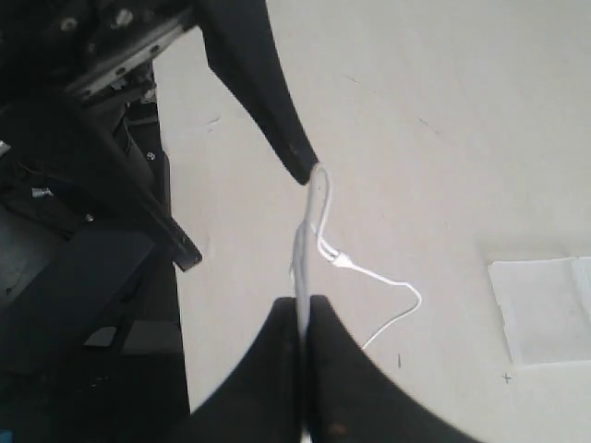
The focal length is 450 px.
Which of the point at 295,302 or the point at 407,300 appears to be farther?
the point at 407,300

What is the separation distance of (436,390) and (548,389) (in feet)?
0.36

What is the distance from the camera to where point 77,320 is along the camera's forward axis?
1.722ft

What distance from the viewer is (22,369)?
0.52 m

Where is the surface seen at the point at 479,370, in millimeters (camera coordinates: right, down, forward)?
(188, 169, 465)

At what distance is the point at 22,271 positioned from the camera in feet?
4.46

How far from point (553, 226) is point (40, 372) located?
61.0cm

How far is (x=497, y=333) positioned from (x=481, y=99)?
0.31 metres

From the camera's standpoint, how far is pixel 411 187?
562 mm

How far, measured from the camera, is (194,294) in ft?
1.68

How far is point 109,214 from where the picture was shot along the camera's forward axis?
1.682 feet

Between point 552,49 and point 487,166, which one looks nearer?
point 487,166

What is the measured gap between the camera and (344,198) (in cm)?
55.9

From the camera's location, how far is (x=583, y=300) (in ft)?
1.62

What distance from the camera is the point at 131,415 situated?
19.51 inches

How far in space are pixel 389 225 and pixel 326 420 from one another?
485 millimetres

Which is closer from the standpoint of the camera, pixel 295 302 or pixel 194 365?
pixel 295 302

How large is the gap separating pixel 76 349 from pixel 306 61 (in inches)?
18.99

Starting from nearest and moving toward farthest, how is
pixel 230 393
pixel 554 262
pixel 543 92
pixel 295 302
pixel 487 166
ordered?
pixel 230 393 < pixel 295 302 < pixel 554 262 < pixel 487 166 < pixel 543 92

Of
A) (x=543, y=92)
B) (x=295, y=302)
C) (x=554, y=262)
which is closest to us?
(x=295, y=302)

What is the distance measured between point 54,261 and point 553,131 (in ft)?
2.08

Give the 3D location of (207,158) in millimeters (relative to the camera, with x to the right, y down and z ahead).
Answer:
(-112, -59, 592)

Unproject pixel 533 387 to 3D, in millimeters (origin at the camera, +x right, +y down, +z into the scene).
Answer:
(238, 183, 457)
